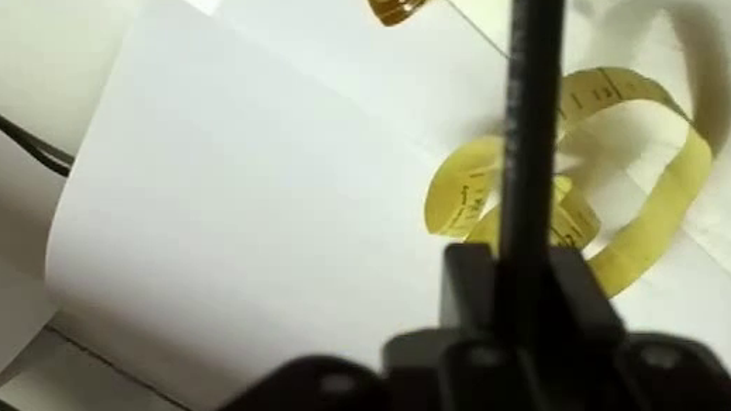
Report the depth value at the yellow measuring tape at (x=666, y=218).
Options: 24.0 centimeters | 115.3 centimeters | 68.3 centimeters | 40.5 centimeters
40.5 centimeters
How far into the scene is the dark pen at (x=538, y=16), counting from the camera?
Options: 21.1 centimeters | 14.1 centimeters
14.1 centimeters
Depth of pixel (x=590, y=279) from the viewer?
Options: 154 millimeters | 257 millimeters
154 millimeters
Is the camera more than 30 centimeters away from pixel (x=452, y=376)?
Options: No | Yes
No
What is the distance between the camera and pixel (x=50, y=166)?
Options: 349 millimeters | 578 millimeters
578 millimeters
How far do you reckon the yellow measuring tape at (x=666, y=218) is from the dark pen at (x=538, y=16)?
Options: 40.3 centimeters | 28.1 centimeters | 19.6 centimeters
28.1 centimeters
